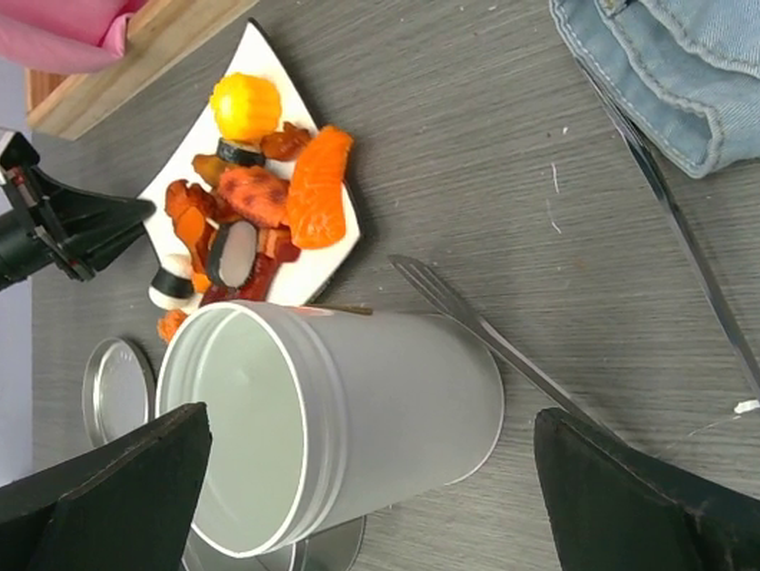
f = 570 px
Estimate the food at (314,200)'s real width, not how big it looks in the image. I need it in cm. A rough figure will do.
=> 3
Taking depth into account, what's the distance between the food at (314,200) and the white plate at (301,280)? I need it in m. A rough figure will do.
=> 0.06
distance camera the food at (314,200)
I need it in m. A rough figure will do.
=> 0.36
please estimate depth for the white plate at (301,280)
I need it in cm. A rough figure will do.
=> 40
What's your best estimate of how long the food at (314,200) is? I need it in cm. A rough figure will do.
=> 8
